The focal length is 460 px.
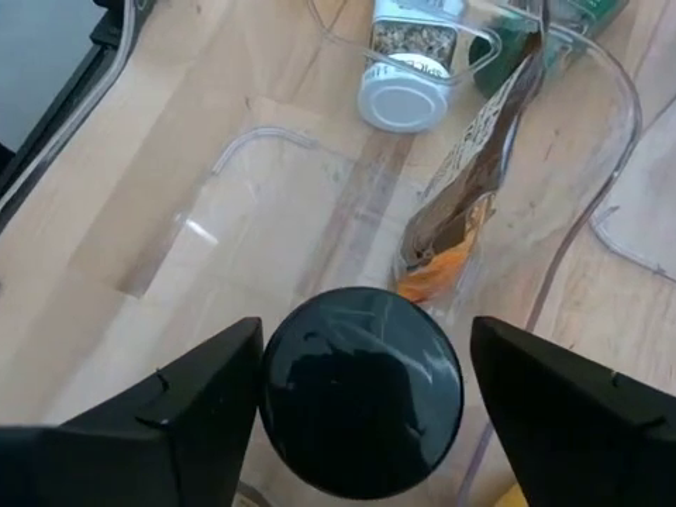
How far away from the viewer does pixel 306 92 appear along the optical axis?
260 millimetres

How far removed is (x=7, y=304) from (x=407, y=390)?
0.734 ft

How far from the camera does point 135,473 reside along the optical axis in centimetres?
4.9

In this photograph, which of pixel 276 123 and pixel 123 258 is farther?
pixel 276 123

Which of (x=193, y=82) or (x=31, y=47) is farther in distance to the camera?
(x=31, y=47)

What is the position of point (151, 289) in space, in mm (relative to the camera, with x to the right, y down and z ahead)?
(-93, 18, 222)

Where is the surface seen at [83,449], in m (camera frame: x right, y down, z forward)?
(-0.023, 0.018, 0.039)

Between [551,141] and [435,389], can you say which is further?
[551,141]

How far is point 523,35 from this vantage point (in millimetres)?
218

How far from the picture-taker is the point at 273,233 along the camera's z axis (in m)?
0.23

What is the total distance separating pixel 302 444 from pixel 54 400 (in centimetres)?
17.5

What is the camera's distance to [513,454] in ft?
0.29

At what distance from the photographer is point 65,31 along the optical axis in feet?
4.43

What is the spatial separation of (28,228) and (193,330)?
0.357ft

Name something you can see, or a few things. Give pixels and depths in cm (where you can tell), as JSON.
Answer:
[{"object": "black-lidded jar", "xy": [359, 390], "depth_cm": 8.7}, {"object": "white-capped spice jar", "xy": [413, 59], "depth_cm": 21.6}, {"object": "brown snack packet", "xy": [468, 183]}]

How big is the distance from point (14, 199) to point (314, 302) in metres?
0.23

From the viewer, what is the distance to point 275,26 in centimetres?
27.6

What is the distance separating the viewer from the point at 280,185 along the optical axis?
0.24 m
